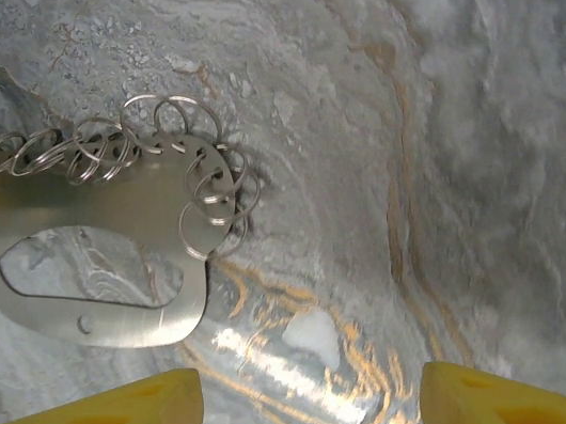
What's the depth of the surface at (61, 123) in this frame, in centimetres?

17.8 centimetres or so.

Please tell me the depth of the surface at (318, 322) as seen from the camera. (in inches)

Roughly 5.4 inches from the viewpoint.

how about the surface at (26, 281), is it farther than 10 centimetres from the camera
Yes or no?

Yes

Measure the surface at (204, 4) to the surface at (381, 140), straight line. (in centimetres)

Roughly 7.9 centimetres in a straight line.

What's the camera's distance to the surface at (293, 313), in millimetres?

140 millimetres or so.

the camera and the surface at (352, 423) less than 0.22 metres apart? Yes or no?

Yes

